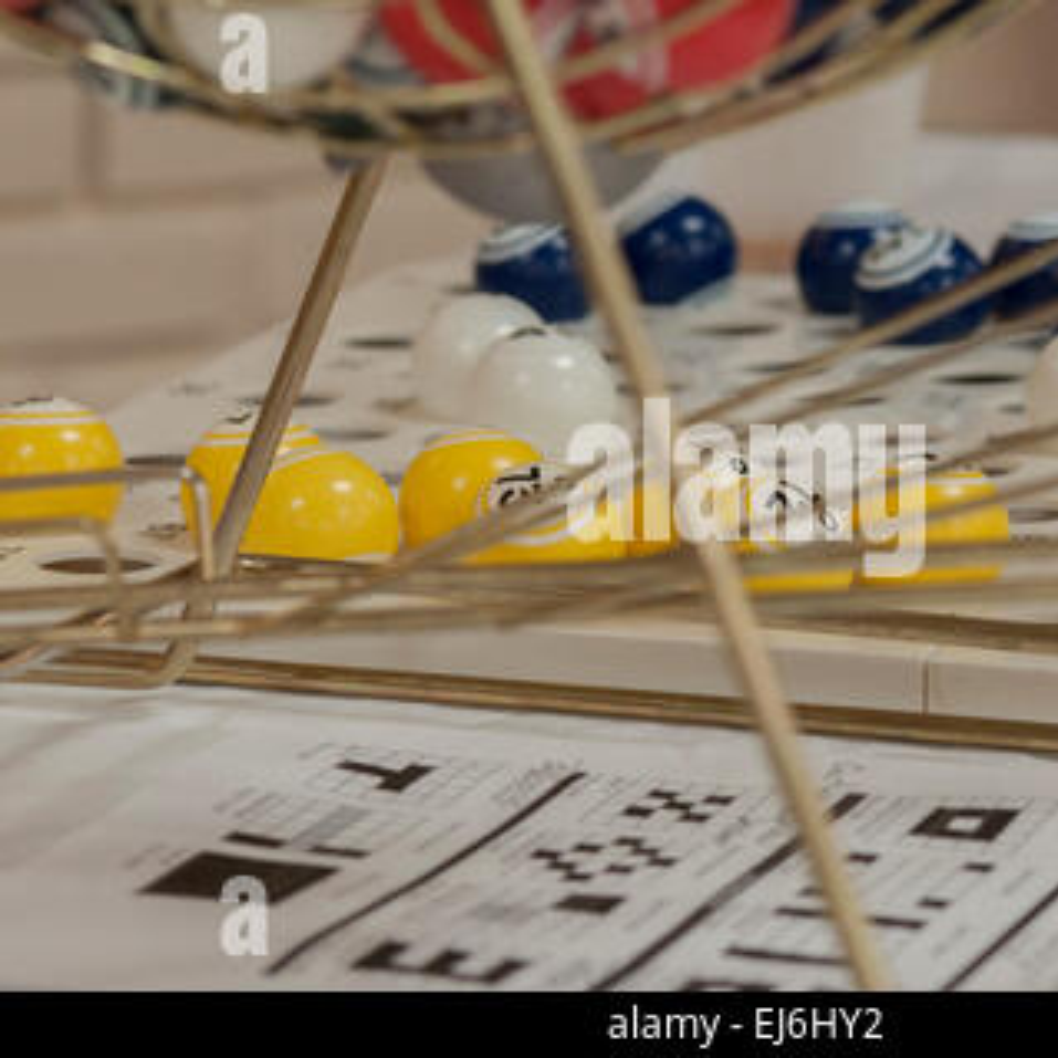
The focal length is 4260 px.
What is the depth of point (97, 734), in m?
0.503
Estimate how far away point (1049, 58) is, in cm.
88.7
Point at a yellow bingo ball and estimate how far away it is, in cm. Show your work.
Position in the image: (323, 509)
Edge pixels: (257, 509), (396, 512)
Size in the image = √((396 − 257)² + (512 − 509)²) = 139 px
True size ≈ 1.8 cm
Distance = focal length × true size / size in the image = 4260 × 1.8 / 139 = 55.2 cm
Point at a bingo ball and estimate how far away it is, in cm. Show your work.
Position in the image: (522, 170)
Edge pixels: (422, 160), (651, 174)
Size in the image = √((651 − 422)² + (174 − 160)²) = 229 px
True size ≈ 2.4 cm
Distance = focal length × true size / size in the image = 4260 × 2.4 / 229 = 44.6 cm
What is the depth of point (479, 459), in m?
0.562
